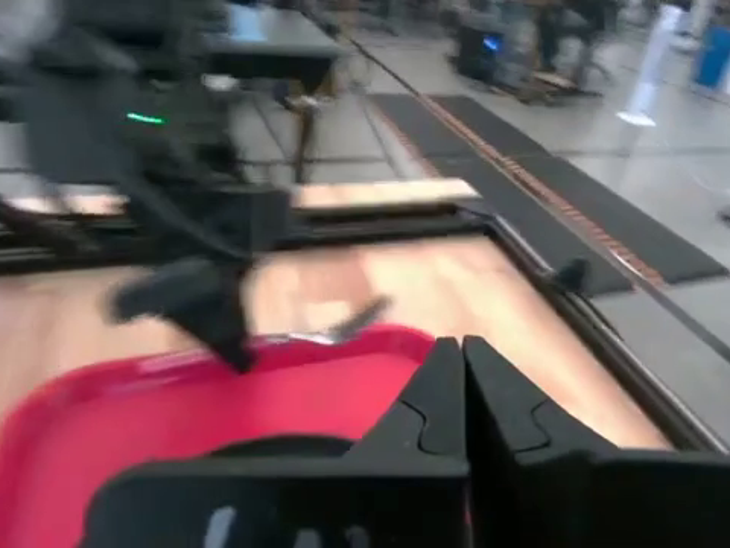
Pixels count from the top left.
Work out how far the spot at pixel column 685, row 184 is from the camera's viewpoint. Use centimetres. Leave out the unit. 309.1
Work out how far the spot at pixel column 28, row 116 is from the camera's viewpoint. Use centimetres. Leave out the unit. 25.0
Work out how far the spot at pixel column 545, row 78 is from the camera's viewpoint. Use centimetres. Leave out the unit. 436.0
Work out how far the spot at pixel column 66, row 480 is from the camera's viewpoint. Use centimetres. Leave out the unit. 35.1
